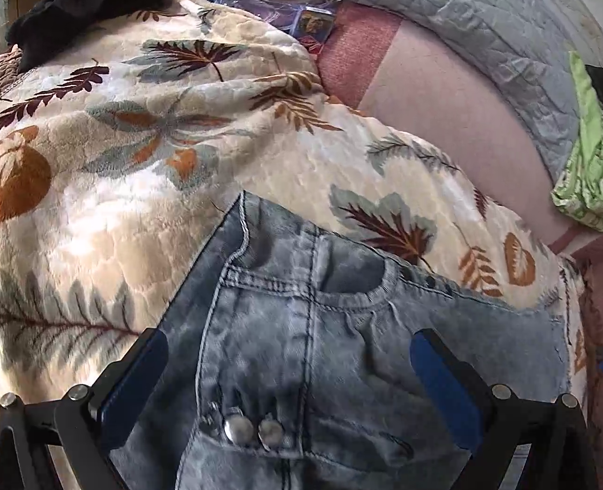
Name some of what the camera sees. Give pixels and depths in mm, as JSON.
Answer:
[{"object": "leaf-patterned blanket", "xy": [101, 189], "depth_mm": 184}, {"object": "pink mattress", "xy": [452, 114], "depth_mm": 408}]

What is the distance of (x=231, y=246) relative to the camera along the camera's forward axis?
0.201 m

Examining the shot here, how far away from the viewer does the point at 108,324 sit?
0.482 ft

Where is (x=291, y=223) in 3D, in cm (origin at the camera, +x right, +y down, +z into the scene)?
(-0.8, -1.7, 22.9)

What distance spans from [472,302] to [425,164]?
0.224 m

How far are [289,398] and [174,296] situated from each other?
97 mm

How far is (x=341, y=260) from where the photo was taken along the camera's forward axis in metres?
0.229

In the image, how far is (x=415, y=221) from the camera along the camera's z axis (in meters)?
0.324

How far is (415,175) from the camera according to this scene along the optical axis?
370 millimetres

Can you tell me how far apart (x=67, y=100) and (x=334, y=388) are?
0.370 m

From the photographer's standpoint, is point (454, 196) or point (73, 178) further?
point (454, 196)

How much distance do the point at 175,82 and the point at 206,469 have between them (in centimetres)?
36.2

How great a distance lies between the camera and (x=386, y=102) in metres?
0.417

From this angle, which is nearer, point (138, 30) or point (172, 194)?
point (172, 194)

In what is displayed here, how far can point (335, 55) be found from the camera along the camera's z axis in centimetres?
39.2

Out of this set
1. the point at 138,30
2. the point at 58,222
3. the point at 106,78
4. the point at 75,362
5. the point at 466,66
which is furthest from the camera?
the point at 466,66

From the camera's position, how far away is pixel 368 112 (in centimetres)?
43.6

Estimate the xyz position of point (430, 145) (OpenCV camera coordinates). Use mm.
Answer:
(222, -170, 438)
